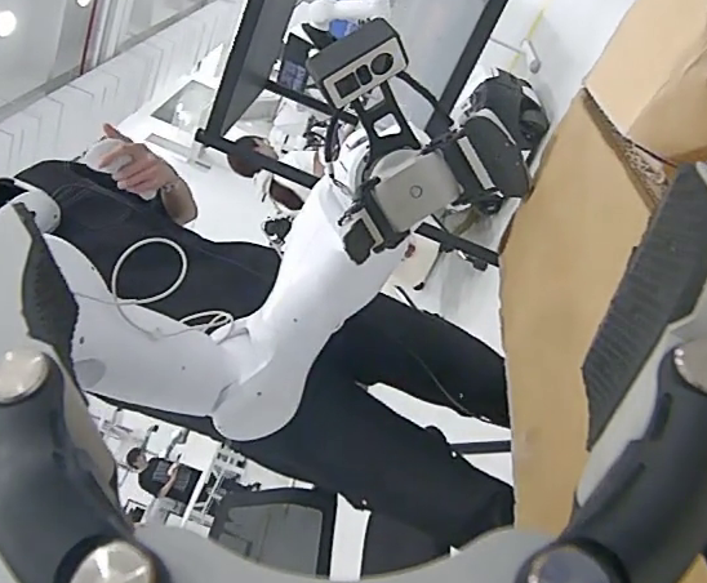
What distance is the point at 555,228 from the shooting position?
315mm

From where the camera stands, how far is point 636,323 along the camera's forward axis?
0.094 m

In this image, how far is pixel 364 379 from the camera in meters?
1.126

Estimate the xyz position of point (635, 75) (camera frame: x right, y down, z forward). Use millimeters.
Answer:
(134, -97, 278)

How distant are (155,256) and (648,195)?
0.840 m

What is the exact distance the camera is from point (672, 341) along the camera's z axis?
0.085 metres

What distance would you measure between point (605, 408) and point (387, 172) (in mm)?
357

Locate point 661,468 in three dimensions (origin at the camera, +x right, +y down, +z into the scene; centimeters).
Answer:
(3.5, 2.0, 7.7)

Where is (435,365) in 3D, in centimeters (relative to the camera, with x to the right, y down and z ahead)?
(13.5, 12.9, 111.1)

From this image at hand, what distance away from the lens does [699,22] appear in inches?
9.09

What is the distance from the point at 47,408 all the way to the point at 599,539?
0.214 ft

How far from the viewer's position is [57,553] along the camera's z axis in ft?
0.231

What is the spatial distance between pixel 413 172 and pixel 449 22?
520mm

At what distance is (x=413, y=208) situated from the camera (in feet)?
1.440

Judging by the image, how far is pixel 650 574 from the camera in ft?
0.233

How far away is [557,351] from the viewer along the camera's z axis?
267mm
